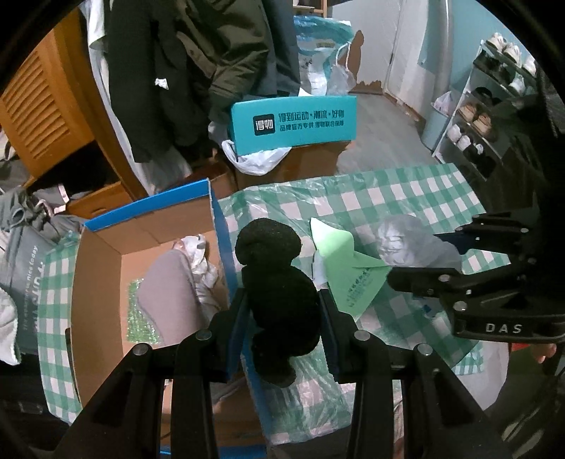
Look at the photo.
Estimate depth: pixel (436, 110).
Pixel (436, 110) sits about 873mm away.
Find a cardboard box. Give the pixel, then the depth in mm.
(102, 268), 260mm
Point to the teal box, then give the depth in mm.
(293, 124), 489mm
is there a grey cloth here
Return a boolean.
True
